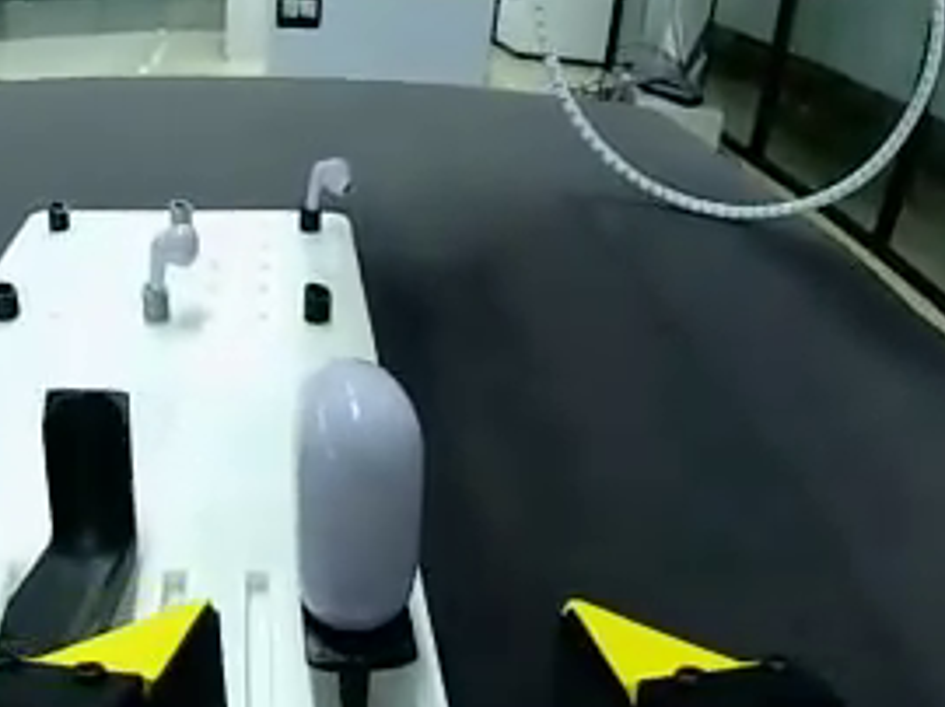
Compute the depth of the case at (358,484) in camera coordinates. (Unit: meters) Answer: I'd say 0.119 m.
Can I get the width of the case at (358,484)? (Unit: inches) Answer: About 0.8 in, judging by the image.
